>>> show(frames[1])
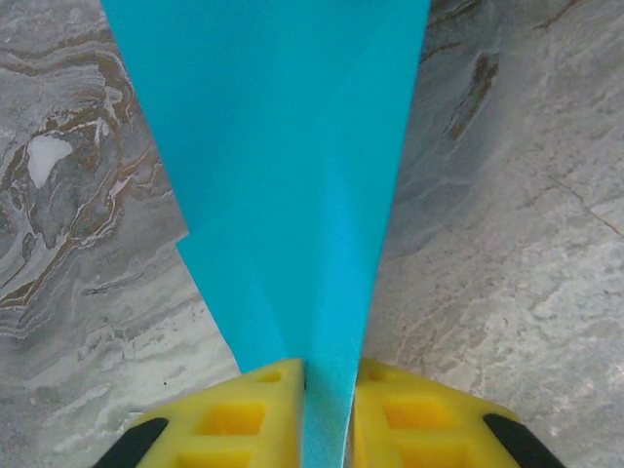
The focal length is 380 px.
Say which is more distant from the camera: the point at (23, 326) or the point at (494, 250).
Of the point at (23, 326) and the point at (494, 250), the one with the larger depth is the point at (23, 326).
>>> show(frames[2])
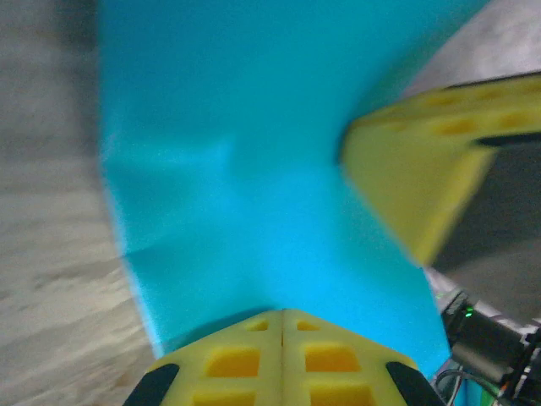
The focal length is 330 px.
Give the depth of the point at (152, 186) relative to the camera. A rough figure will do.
The point at (152, 186) sits 6 centimeters from the camera.
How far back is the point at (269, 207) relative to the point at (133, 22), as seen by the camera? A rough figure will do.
Relative to the point at (133, 22), the point at (269, 207) is further back by 4 centimeters.
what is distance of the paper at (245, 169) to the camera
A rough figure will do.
The distance between the lens and the paper at (245, 169) is 8 centimeters.
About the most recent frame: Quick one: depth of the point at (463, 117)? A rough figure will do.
The image puts the point at (463, 117) at a depth of 8 centimeters.
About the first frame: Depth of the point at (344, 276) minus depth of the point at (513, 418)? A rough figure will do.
How much farther the point at (344, 276) is than the point at (513, 418) from the camera: 3 centimeters.
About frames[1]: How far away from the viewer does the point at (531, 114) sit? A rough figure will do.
From where the picture was taken, the point at (531, 114) is about 10 centimeters away.
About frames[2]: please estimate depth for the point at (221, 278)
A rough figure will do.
The camera sees the point at (221, 278) at a depth of 8 centimeters.
